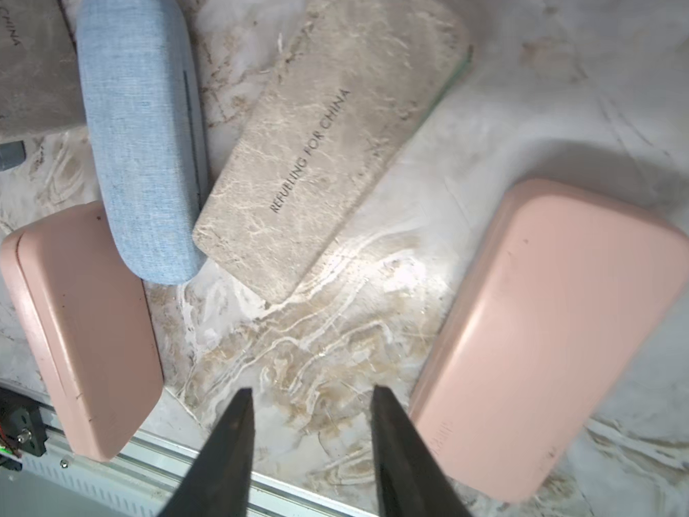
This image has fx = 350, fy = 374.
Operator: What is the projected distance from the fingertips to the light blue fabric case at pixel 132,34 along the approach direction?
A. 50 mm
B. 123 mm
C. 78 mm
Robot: B
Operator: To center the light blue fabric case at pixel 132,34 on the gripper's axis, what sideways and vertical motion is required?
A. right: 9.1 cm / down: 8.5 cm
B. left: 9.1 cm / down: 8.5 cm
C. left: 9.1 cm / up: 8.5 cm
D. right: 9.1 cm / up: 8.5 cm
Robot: C
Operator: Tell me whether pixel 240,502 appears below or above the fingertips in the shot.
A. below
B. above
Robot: A
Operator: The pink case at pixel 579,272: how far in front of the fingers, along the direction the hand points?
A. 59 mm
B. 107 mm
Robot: A
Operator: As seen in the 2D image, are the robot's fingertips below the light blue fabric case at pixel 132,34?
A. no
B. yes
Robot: B
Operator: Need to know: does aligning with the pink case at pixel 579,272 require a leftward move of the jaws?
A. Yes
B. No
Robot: B
